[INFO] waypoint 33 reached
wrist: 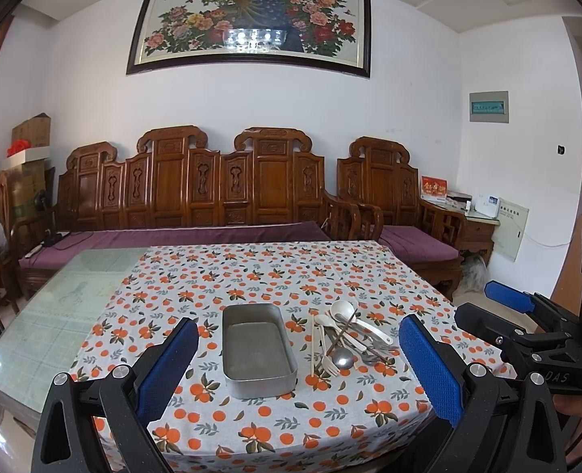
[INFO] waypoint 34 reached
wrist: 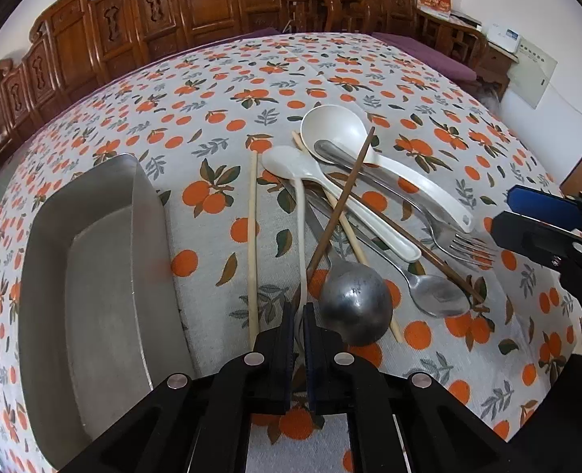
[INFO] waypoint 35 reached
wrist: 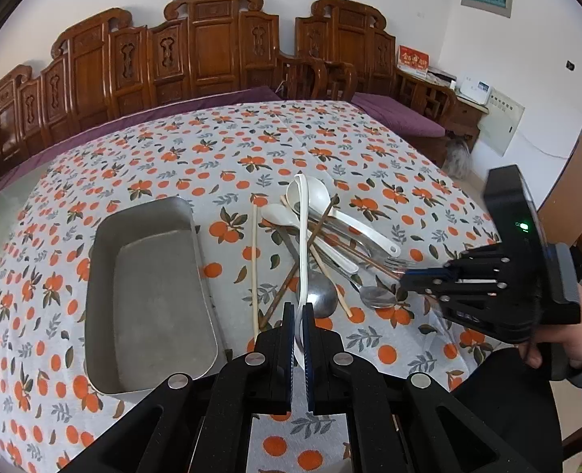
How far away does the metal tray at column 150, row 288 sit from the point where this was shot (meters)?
0.24
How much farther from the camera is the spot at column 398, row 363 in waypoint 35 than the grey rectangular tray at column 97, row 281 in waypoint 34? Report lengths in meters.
0.05
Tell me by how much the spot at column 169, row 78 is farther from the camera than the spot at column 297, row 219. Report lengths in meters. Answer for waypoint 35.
0.68
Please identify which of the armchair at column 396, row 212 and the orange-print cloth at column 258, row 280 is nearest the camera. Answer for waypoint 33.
orange-print cloth
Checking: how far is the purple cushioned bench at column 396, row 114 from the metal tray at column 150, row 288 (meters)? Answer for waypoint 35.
1.21
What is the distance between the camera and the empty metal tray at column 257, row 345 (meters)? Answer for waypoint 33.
0.47
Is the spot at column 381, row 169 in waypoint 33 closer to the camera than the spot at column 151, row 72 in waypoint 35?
no
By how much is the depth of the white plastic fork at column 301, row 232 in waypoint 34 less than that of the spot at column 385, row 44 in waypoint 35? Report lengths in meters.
1.03
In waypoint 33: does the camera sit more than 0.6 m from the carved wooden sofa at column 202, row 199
yes
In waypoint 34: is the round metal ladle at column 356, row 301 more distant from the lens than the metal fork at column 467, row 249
no
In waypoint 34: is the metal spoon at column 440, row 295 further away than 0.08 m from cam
yes
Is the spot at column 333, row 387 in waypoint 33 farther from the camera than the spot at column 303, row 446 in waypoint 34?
yes
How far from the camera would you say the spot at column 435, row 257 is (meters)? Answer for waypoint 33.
1.26
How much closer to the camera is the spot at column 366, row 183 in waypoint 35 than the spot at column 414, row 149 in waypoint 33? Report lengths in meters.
1.40
